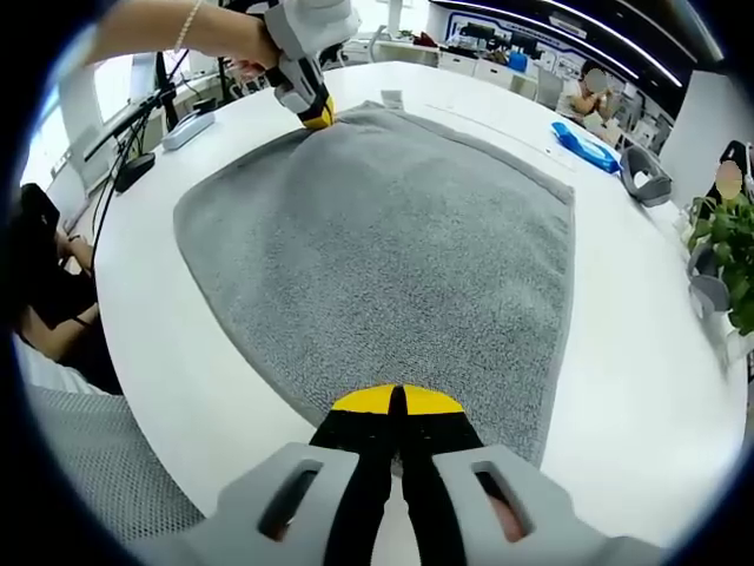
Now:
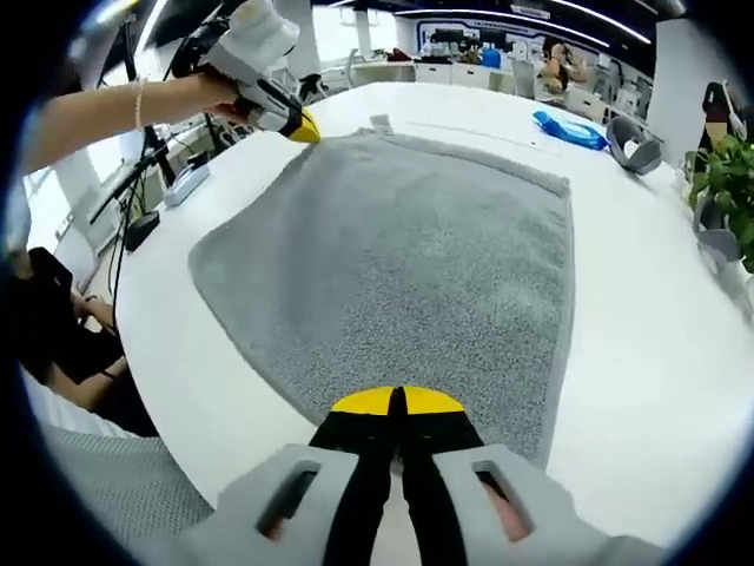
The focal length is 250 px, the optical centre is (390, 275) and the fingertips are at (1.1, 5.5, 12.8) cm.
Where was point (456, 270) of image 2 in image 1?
[462, 261]
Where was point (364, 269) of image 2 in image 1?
[366, 246]
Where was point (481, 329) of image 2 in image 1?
[485, 326]
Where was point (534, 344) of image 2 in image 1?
[534, 347]
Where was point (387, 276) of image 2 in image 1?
[390, 256]
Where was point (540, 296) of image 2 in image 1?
[542, 298]
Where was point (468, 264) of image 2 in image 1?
[474, 257]
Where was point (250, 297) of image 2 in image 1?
[238, 263]
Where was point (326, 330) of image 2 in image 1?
[321, 310]
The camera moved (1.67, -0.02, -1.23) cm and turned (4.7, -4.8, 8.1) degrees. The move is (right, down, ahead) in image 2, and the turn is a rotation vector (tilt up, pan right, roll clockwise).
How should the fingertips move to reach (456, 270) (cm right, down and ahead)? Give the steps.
Same point in image 1: (462, 261)
Lens distortion: small
Corrected for the turn = (462, 261) rotated by (-4.7, 4.8, -8.1) degrees = (484, 270)
Disparity in x = 484 - 456 = 28 px
Pixels from centre = 484 - 390 = 94 px
Depth = (focal length × move right - pixels from centre × move ahead) / disparity = (250 × 1.67 - 94 × (-1.23)) / 28 = (417.5 - (-115.62)) / 28 = 533.12 / 28 = 19.0 cm
Right of the camera ≈ 5.2 cm
Down from the camera ≈ -0.4 cm
Offset = (right, down, depth) - fingertips = (5.2, -0.4, 19.0) - (1.1, 5.5, 12.8) = (4.1, -5.9, 6.2) cm
Would closing now pinch that exact spot? no
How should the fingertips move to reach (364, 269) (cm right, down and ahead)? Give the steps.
Same point in image 1: (366, 246)
Lens distortion: small
Corrected for the turn = (366, 246) rotated by (-4.7, 4.8, -8.1) degrees = (385, 269)
Disparity in x = 385 - 364 = 21 px
Pixels from centre = 385 - 390 = -5 px
Depth = (focal length × move right - pixels from centre × move ahead) / disparity = (250 × 1.67 - (-5) × (-1.23)) / 21 = (417.5 - 6.15) / 21 = 411.35 / 21 = 19.6 cm
Right of the camera = (x - centre x) × depth / focal length = (364 - 390) × 19.6 / 250 = -2.0 cm
Down from the camera = (y - centre y) × depth / focal length = (269 - 275) × 19.6 / 250 = -0.5 cm
Offset = (right, down, depth) - fingertips = (-2.0, -0.5, 19.6) - (1.1, 5.5, 12.8) = (-3.1, -6.0, 6.8) cm
Would closing now pinch that exact spot? no
